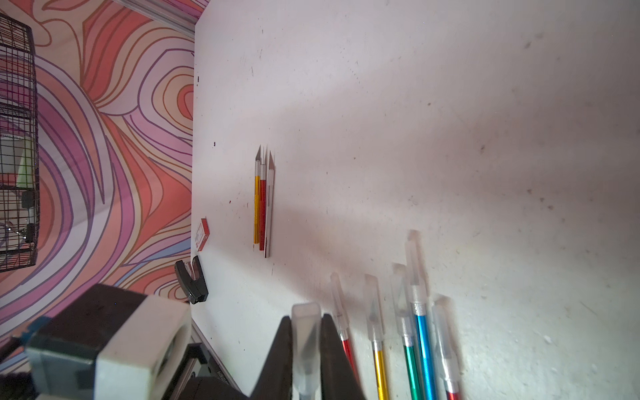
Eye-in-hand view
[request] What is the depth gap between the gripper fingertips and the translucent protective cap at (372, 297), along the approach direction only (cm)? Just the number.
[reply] 7.8
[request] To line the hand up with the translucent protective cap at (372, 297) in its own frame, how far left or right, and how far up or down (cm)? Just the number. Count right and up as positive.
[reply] +5.4, -7.1
